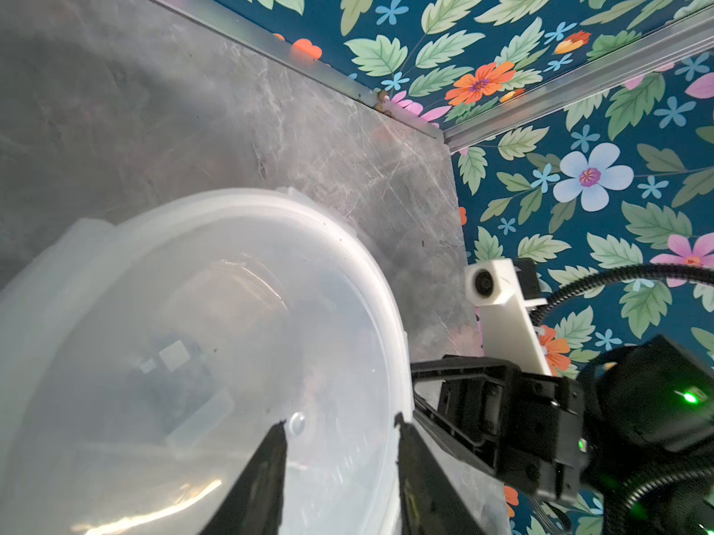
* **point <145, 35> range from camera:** 0.157 metres.
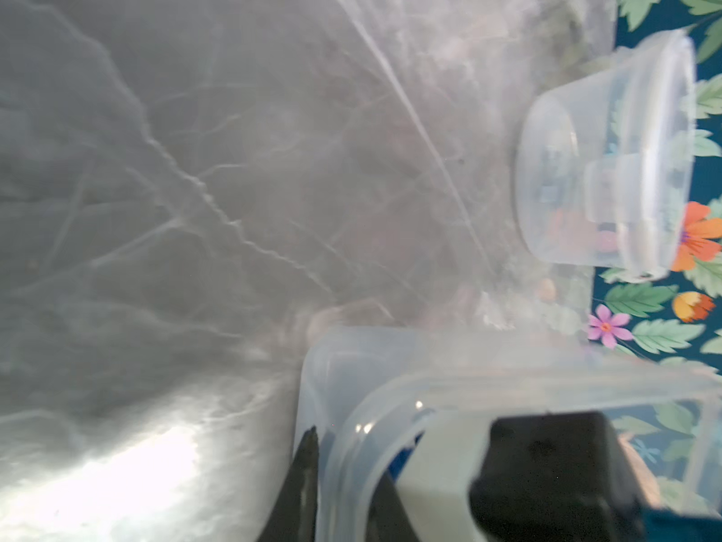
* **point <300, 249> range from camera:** 0.135 metres.
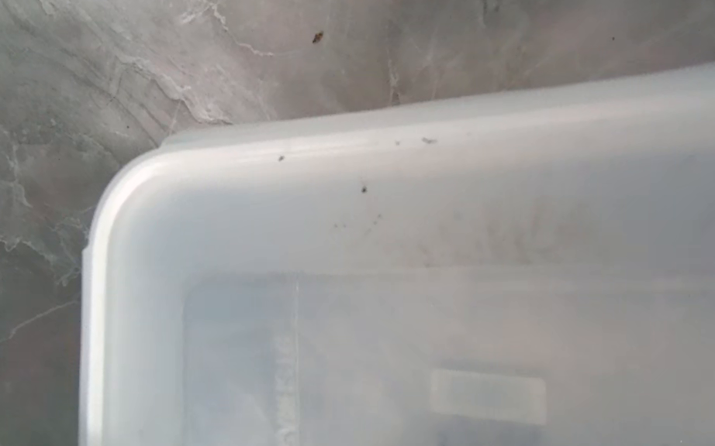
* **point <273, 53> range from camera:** 0.187 metres.
